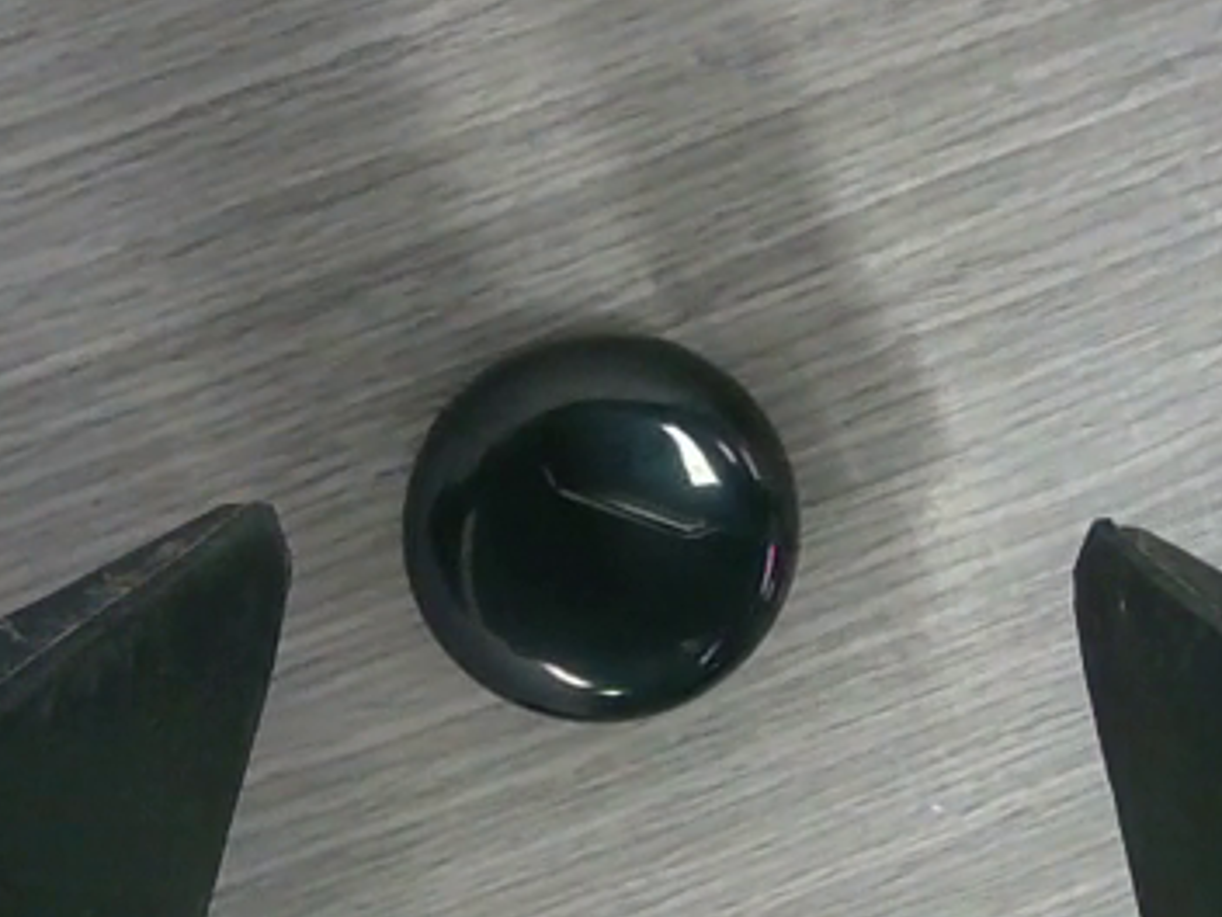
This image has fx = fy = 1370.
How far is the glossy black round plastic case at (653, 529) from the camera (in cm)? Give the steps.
Actual span ~ 4.7 cm
Edges: (404, 529), (796, 529)
Span in pixels = 796 - 404 = 392 px
Distance = focal length * actual span / span in pixels = 1370 * 4.7 / 392 = 16.4 cm
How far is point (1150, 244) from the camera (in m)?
0.184
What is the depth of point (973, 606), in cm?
19.0
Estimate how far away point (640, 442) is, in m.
0.160
